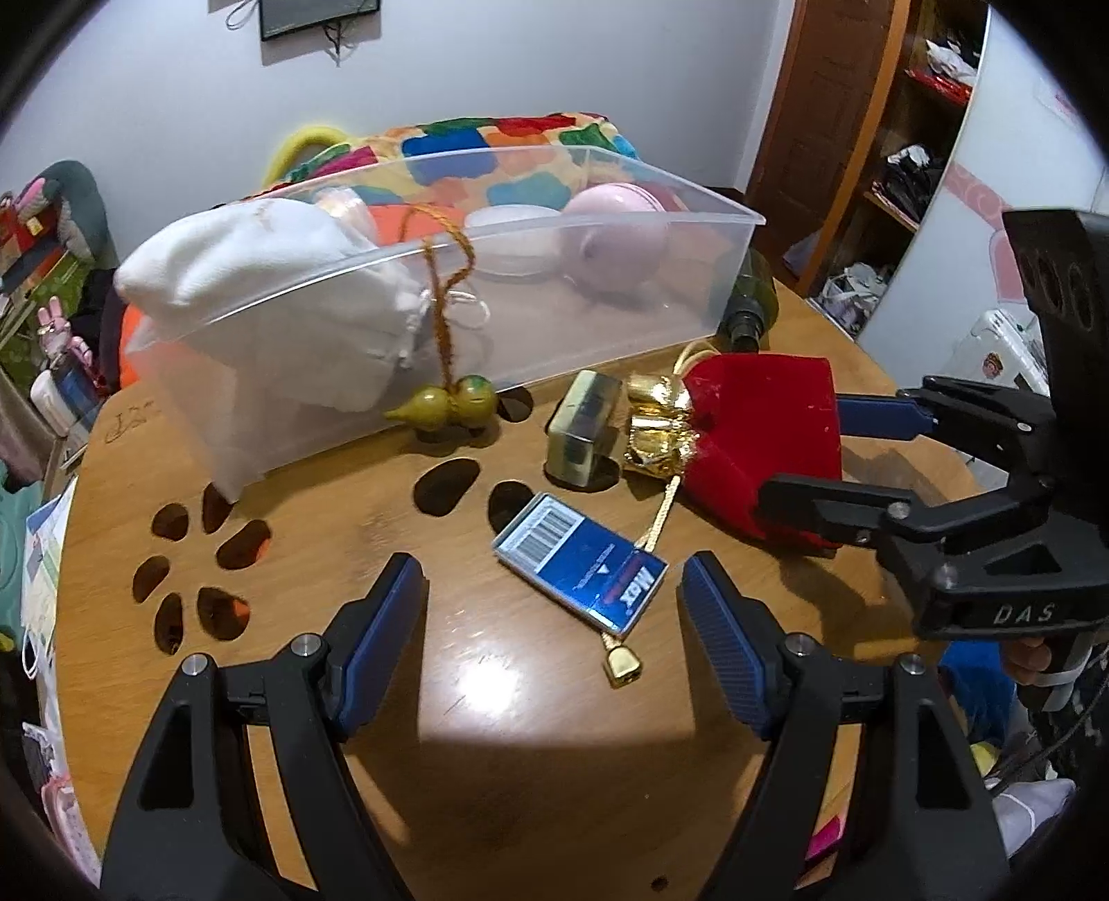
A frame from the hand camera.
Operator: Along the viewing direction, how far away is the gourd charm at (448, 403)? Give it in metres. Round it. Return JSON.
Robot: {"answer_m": 0.15}
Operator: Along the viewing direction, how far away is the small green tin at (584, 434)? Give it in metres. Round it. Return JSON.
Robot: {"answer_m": 0.14}
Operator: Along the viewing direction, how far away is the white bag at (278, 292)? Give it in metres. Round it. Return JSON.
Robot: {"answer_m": 0.10}
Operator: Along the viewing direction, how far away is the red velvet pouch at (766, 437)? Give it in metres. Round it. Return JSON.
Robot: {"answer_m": 0.14}
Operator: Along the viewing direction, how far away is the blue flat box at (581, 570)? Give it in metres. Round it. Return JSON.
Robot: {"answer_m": 0.12}
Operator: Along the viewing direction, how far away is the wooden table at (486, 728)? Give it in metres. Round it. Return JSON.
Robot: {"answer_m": 0.10}
